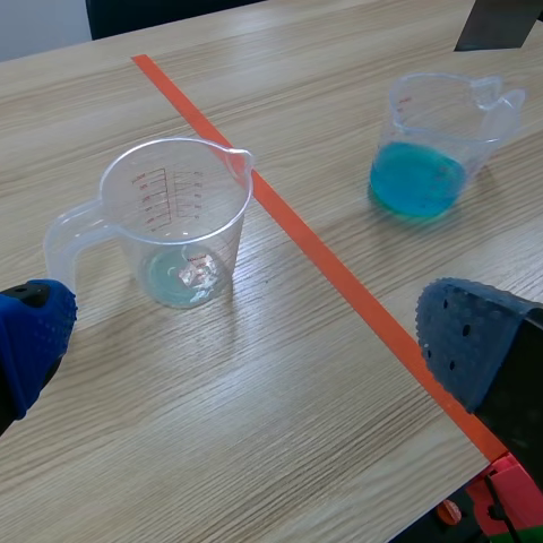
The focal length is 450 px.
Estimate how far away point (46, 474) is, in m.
0.250
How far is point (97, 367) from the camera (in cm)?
28.9
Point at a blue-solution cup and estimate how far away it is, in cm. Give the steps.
Pixel: (448, 121)
Edges: (428, 216), (462, 76)
Size in the image = sqrt((462 - 428)^2 + (216 - 76)^2) = 144 px
Actual size: about 11.2 cm
Depth = focal length * actual size / size in the image = 450 * 11.2 / 144 = 35.0 cm
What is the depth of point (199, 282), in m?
0.290
